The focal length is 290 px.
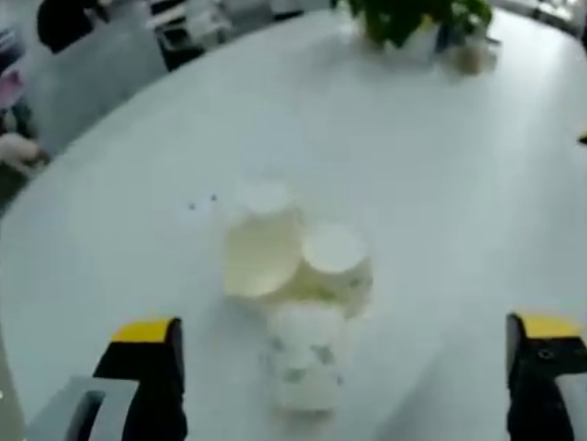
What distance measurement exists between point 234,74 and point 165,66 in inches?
78.82

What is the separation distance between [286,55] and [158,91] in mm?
373

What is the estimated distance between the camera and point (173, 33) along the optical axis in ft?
6.322

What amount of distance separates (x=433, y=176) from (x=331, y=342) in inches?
10.33

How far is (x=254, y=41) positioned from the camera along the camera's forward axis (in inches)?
32.50

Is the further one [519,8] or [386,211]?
[519,8]

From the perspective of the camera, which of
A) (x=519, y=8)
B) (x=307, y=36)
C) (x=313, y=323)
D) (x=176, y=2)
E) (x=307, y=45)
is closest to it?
(x=313, y=323)

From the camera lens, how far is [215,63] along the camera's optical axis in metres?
0.745

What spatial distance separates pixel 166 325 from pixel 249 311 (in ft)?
0.618

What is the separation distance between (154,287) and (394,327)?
0.270 m

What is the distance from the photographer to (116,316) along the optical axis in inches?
11.79

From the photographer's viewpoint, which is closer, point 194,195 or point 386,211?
point 386,211

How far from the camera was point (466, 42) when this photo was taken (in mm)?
479

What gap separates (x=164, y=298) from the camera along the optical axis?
30.7 cm

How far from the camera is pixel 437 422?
7.17 inches

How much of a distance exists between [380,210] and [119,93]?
257.6 cm

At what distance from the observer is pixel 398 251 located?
29.4cm

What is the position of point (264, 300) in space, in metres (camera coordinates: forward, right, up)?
(0.212, -0.022, -0.060)

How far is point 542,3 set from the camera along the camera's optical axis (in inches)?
57.27

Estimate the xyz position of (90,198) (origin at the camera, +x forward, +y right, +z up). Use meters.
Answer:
(0.453, -0.391, 0.032)

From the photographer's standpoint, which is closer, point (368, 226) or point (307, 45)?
point (368, 226)

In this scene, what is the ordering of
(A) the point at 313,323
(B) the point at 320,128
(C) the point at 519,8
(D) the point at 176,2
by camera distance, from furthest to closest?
1. (D) the point at 176,2
2. (C) the point at 519,8
3. (B) the point at 320,128
4. (A) the point at 313,323

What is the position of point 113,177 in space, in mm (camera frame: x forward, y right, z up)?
(476, -349, 72)
